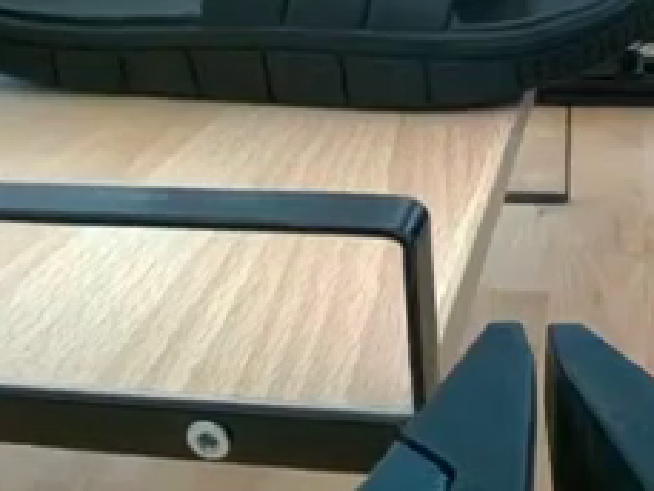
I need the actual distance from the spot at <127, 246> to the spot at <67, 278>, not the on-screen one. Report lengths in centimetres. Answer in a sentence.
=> The spot at <127, 246> and the spot at <67, 278> sit about 1.5 cm from each other.
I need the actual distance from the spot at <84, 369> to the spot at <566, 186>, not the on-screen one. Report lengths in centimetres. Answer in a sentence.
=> The spot at <84, 369> and the spot at <566, 186> sit about 43.6 cm from each other.
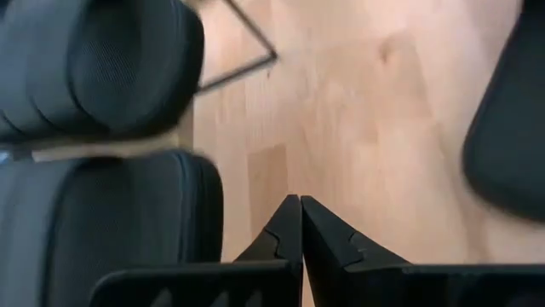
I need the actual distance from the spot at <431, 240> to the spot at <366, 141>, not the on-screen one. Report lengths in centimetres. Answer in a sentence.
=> The spot at <431, 240> and the spot at <366, 141> sit about 9.4 cm from each other.
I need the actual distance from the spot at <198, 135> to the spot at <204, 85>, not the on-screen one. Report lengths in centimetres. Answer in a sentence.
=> The spot at <198, 135> and the spot at <204, 85> sit about 7.1 cm from each other.
